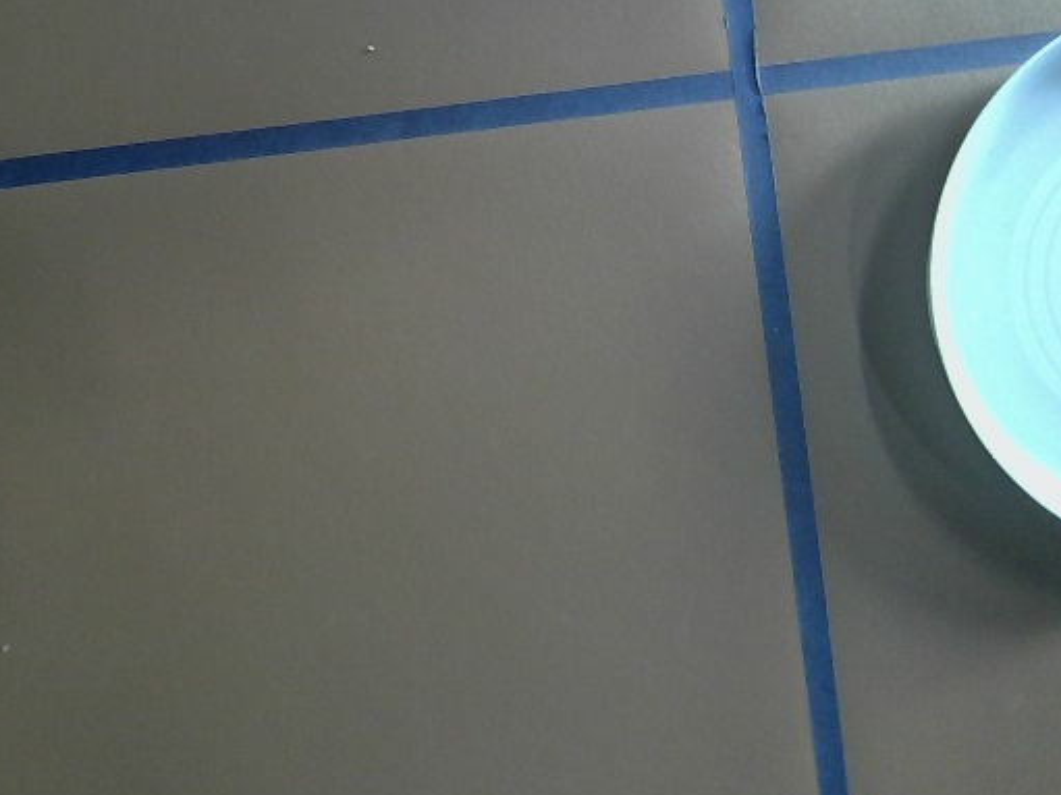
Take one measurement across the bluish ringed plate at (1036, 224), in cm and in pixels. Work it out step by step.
Actual size: about 14.9 cm
Edges: (1036, 55), (1036, 501)
Size in pixels = 501 - 55 = 446 px
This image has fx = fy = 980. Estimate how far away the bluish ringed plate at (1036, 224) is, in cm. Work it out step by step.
Depth = focal length * actual size / size in pixels = 980 * 14.9 / 446 = 32.7 cm
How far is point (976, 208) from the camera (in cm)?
33.7
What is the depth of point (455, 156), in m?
0.344
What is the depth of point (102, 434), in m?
0.344
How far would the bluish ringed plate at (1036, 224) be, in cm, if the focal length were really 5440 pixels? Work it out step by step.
Depth = focal length * actual size / size in pixels = 5440 * 14.9 / 446 = 181.7 cm
